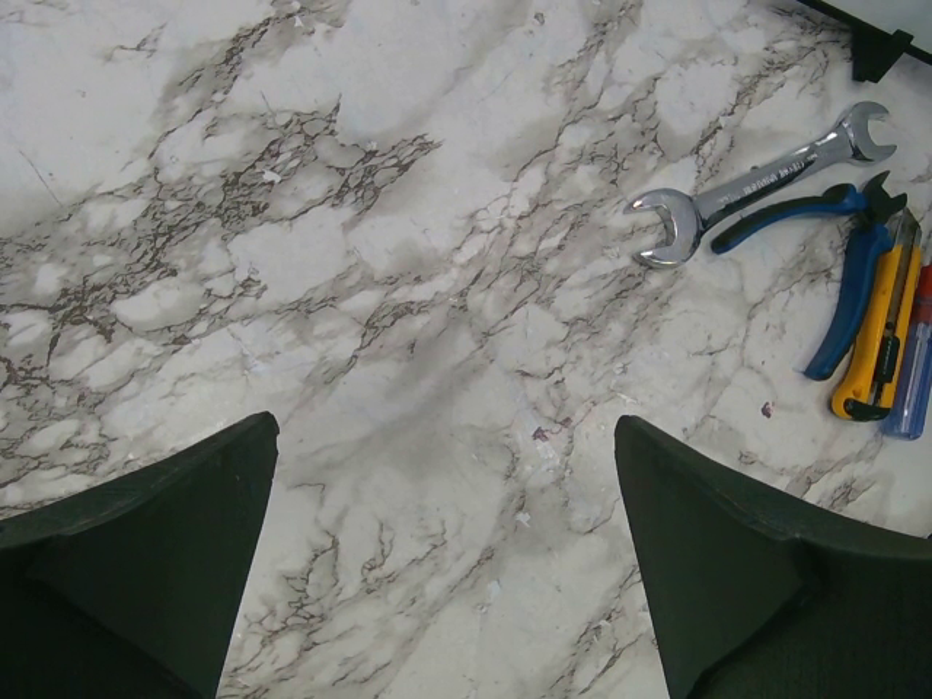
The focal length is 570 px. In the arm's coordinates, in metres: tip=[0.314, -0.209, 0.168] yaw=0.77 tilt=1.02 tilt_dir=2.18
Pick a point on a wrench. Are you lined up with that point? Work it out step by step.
Wrench: pixel (688, 214)
Going straight down, the gripper lands at: (383, 429)
Gap right in the picture ≈ 0.179 m
Gap up in the picture ≈ 0.129 m
Picture right, in the arm's axes = (cos(yaw), sin(yaw)) = (cos(0.77), sin(0.77)) = (0.718, 0.696)
Picture up, in the arm's axes = (-sin(yaw), cos(yaw)) = (-0.696, 0.718)
Move = gap right * picture right + gap up * picture up = 0.179 * (0.718, 0.696) + 0.129 * (-0.696, 0.718) = (0.039, 0.217) m
Target = tip + move = (0.314, -0.209) + (0.039, 0.217) = (0.353, 0.008) m
Distance to move = sqrt(0.039^2 + 0.217^2) = 0.220 m
Lined up (within 0.02 m)? 0.220 >= 0.02, so no
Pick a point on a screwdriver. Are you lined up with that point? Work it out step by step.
Screwdriver: pixel (905, 423)
Going straight down, the gripper lands at: (383, 429)
Gap right in the picture ≈ 0.332 m
Gap up in the picture ≈ 0.004 m
Picture right, in the arm's axes = (cos(yaw), sin(yaw)) = (cos(0.77), sin(0.77)) = (0.718, 0.696)
Picture up, in the arm's axes = (-sin(yaw), cos(yaw)) = (-0.696, 0.718)
Move = gap right * picture right + gap up * picture up = 0.332 * (0.718, 0.696) + 0.004 * (-0.696, 0.718) = (0.236, 0.234) m
Target = tip + move = (0.314, -0.209) + (0.236, 0.234) = (0.550, 0.025) m
Distance to move = sqrt(0.236^2 + 0.234^2) = 0.332 m
Lined up (within 0.02 m)? 0.332 >= 0.02, so no
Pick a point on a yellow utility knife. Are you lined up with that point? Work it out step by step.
Yellow utility knife: pixel (862, 399)
Going straight down, the gripper lands at: (383, 429)
Gap right in the picture ≈ 0.298 m
Gap up in the picture ≈ 0.019 m
Picture right, in the arm's axes = (cos(yaw), sin(yaw)) = (cos(0.77), sin(0.77)) = (0.718, 0.696)
Picture up, in the arm's axes = (-sin(yaw), cos(yaw)) = (-0.696, 0.718)
Move = gap right * picture right + gap up * picture up = 0.298 * (0.718, 0.696) + 0.019 * (-0.696, 0.718) = (0.201, 0.221) m
Target = tip + move = (0.314, -0.209) + (0.201, 0.221) = (0.515, 0.012) m
Distance to move = sqrt(0.201^2 + 0.221^2) = 0.299 m
Lined up (within 0.02 m)? 0.299 >= 0.02, so no
